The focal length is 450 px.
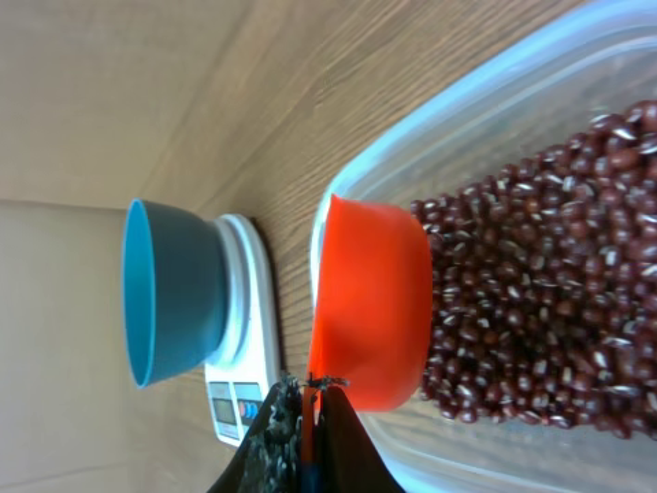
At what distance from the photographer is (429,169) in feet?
0.52

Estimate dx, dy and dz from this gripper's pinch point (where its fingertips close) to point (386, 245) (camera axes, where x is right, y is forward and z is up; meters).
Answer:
(0.018, 0.031, 0.035)

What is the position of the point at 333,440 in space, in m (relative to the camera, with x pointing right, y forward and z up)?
(0.001, 0.068, -0.030)

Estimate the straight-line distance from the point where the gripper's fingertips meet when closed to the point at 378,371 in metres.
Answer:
0.03

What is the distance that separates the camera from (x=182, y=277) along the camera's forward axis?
13.36 inches

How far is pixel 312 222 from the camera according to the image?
1.106 ft

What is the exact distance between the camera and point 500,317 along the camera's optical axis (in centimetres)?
16.7

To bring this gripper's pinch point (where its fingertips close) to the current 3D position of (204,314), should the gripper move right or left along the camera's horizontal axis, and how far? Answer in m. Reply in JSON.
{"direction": "left", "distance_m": 0.097}

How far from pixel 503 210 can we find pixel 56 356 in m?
1.13

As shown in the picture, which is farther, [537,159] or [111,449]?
[111,449]

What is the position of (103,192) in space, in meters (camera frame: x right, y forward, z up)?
(-0.488, 0.951, 0.117)

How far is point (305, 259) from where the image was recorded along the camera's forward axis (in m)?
0.34

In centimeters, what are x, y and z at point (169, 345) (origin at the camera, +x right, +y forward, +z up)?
(-12.2, 33.8, -7.6)

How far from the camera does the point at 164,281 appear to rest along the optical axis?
328mm

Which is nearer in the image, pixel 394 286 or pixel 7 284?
pixel 394 286

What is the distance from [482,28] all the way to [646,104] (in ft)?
0.37

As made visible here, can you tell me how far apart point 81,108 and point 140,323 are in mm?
354

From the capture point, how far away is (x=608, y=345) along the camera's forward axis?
0.463ft

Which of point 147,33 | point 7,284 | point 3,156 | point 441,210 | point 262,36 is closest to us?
point 441,210

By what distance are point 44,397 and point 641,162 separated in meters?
1.19

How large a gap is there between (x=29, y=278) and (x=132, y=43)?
0.76 metres

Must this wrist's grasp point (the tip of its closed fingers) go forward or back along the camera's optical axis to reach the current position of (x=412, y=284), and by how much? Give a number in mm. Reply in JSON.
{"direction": "forward", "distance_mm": 30}

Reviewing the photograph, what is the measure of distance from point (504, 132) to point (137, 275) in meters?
0.42

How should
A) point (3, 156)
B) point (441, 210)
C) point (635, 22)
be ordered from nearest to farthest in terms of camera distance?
point (635, 22), point (441, 210), point (3, 156)

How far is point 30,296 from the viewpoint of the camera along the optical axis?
1002mm

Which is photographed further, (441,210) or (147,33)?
(147,33)

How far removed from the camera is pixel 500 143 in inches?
5.57
